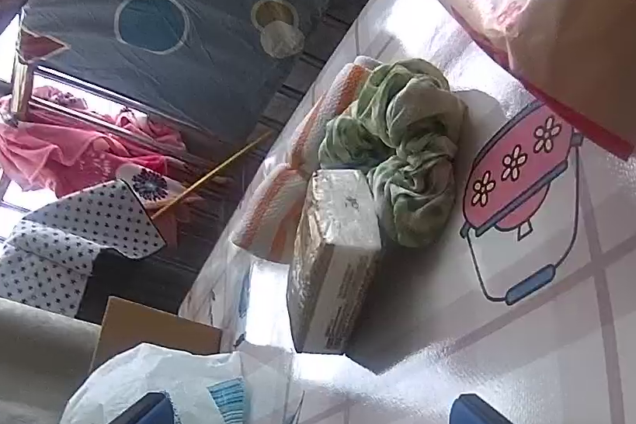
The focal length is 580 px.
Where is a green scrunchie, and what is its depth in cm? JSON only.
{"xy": [397, 133], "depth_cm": 24.1}
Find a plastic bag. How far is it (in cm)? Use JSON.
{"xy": [203, 385], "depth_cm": 38.2}
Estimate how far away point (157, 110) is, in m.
1.74
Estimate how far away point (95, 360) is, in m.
0.51
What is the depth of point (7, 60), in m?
1.94
